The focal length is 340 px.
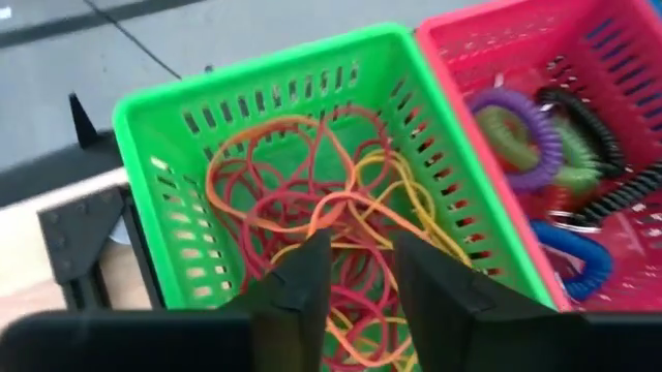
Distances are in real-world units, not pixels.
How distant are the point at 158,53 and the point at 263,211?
138.2 centimetres

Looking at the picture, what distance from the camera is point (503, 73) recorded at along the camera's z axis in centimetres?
18.9

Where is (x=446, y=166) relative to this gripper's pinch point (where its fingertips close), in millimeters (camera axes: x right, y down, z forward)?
(34, -28, 23)

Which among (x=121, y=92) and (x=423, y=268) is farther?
(x=121, y=92)

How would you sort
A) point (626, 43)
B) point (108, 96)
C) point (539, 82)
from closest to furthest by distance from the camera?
point (626, 43)
point (539, 82)
point (108, 96)

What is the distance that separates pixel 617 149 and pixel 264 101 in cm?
17.8

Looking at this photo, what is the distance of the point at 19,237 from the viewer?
0.263m

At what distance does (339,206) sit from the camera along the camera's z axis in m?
0.142

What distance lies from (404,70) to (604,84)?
0.118 m

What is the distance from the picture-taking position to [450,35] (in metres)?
0.143

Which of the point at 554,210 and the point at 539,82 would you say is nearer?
the point at 554,210

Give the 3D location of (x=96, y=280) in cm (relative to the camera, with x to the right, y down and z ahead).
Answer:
(-18.3, 7.1, 25.6)

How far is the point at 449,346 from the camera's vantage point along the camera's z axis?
0.220 feet

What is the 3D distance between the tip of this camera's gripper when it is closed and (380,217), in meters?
0.042

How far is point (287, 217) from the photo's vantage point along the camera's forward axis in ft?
0.494

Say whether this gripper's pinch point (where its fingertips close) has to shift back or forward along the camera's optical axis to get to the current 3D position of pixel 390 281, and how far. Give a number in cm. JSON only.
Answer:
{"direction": "forward", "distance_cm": 3.4}

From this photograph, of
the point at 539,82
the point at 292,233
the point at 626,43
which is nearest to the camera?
the point at 292,233

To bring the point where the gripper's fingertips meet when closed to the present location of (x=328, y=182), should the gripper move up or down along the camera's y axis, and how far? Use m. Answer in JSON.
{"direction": "up", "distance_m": 0.022}

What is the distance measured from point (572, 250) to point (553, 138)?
55mm

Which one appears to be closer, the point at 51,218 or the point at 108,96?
the point at 51,218

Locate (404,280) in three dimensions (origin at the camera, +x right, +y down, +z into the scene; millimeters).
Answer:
(20, 25, 92)

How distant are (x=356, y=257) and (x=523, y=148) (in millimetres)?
91

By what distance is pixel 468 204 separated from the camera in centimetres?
13.0

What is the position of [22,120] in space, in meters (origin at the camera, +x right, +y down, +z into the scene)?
(-1.075, -0.238, 1.144)

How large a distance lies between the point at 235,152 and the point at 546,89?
0.170 m

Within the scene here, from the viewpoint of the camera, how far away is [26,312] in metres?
0.252

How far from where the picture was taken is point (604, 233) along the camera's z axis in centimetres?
18.0
